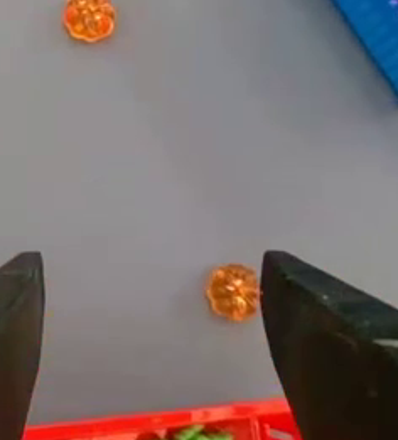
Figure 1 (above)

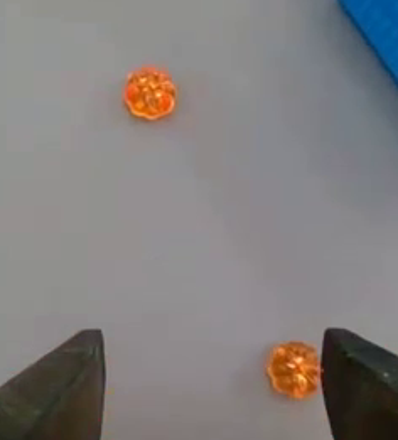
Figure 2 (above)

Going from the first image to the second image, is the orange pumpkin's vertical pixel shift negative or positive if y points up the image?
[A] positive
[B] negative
B

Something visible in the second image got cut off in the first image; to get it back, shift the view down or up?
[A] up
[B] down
A

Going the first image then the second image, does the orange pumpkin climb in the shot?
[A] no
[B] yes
A

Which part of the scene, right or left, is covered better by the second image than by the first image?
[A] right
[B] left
B

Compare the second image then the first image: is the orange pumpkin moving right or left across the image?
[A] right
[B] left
B

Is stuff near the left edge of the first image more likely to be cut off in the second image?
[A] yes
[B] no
B

